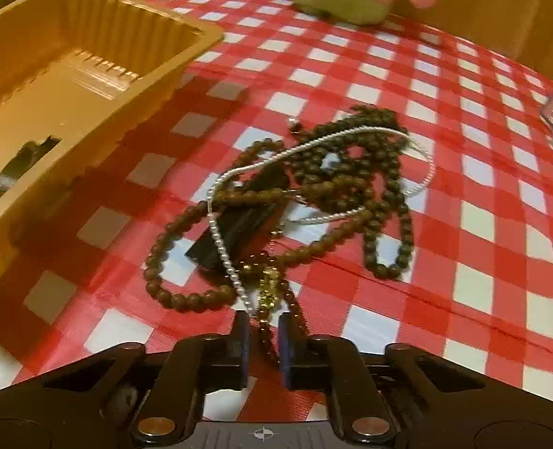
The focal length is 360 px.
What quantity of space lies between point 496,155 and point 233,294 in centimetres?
24.5

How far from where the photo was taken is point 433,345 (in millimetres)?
163

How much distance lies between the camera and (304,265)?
18.9 centimetres

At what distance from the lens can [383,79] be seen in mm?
327

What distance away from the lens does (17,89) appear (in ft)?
0.851

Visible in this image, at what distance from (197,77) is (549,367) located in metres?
0.347

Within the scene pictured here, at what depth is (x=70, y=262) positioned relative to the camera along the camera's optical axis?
18.0 centimetres

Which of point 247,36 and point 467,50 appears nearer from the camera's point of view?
point 247,36

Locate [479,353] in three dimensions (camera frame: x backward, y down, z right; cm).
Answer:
(-16.0, 6.6, 10.6)

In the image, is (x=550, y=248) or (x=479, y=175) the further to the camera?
(x=479, y=175)

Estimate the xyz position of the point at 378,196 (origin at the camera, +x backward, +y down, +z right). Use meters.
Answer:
(-0.224, -0.018, 0.064)

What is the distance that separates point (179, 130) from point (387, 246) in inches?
6.53

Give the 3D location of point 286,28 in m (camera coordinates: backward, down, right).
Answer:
(-0.390, -0.233, 0.014)

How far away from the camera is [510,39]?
40.4 centimetres

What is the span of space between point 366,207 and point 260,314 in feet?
0.298

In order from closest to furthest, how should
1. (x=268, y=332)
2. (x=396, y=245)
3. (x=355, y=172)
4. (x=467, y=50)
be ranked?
(x=268, y=332), (x=396, y=245), (x=355, y=172), (x=467, y=50)

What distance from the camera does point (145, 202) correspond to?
21.1 centimetres

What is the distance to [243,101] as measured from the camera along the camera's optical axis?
0.282 metres

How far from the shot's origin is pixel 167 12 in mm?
249

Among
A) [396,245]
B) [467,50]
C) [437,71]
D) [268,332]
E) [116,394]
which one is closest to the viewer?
[116,394]

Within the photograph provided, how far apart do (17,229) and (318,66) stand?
291 mm

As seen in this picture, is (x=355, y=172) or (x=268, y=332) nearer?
(x=268, y=332)

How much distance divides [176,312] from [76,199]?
0.355ft
